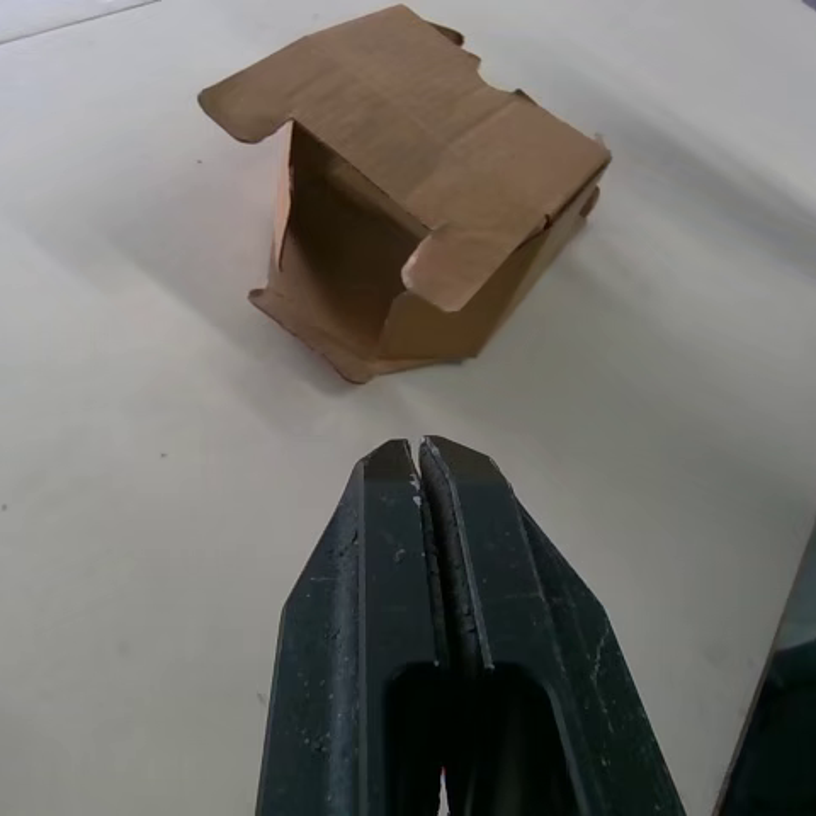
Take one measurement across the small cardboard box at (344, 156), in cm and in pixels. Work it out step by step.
True size ≈ 12.2 cm
Opposite edges: (240, 72), (519, 298)
Size in pixels = √((519 − 240)² + (298 − 72)²) = 359 px
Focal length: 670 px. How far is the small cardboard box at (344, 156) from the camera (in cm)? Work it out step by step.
Distance = focal length × true size / size in pixels = 670 × 12.2 / 359 = 22.8 cm
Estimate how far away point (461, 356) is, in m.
0.254
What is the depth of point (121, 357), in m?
0.219
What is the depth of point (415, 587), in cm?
6.3
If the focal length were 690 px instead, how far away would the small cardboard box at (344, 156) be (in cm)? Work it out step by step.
Distance = focal length × true size / size in pixels = 690 × 12.2 / 359 = 23.4 cm
